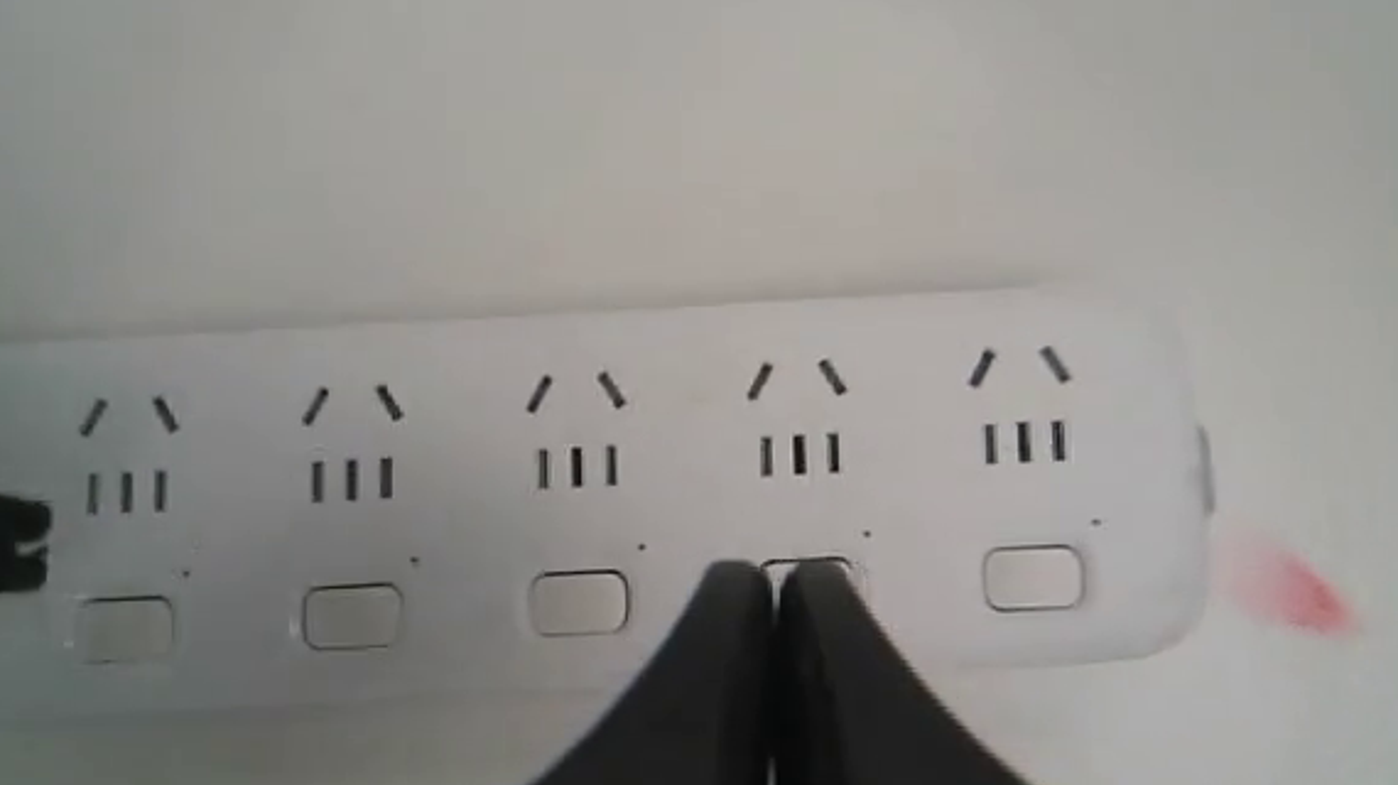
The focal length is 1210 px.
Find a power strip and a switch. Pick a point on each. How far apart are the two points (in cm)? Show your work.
Power strip: at (359, 511), depth ≈ 22.9 cm
Switch: at (1023, 577), depth ≈ 22.2 cm
Offset across the image ≈ 12.5 cm
Depth offset = 22.9 - 22.2 = 0.7 cm
Straight-line distance = sqrt(offset across the image^2 + depth offset^2) = sqrt(12.5^2 + 0.7^2) = 12.5 cm
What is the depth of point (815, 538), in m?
0.225
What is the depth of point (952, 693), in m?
0.245
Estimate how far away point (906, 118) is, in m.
0.261
